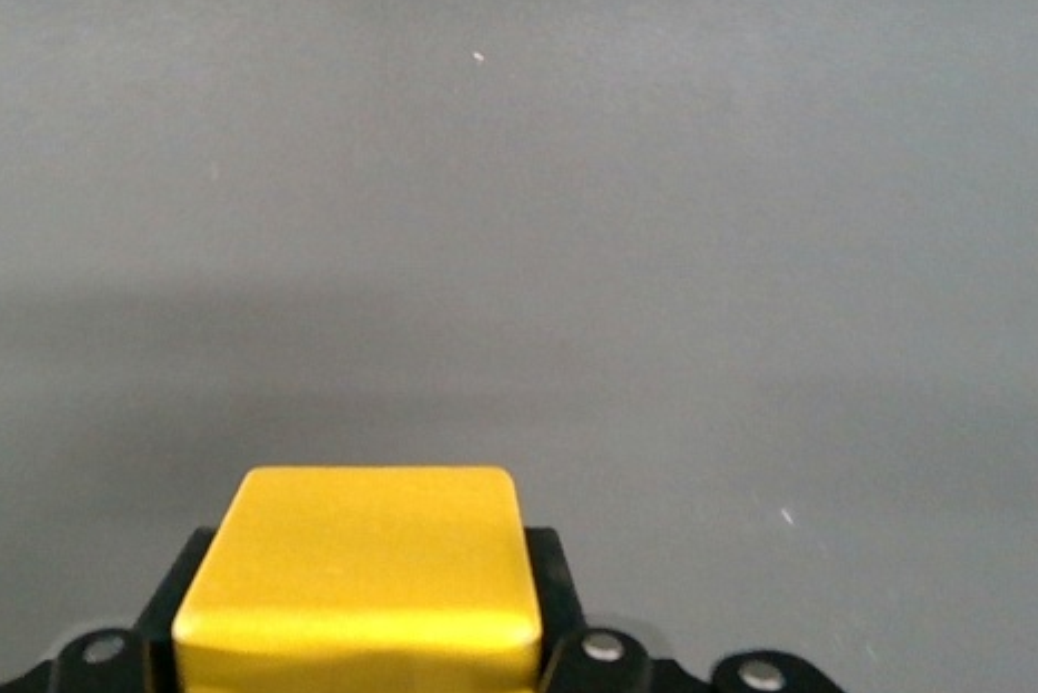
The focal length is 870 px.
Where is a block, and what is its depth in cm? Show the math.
Pixel: (357, 636)
Edges: (172, 638), (542, 638)
Span in the image = 542 − 172 = 370 px
Real span ≈ 4.9 cm
Depth = focal length × real span ÷ span in the image = 870 × 4.9 ÷ 370 = 11.5 cm
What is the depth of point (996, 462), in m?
0.40
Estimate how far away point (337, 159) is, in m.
0.38
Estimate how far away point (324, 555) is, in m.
0.13
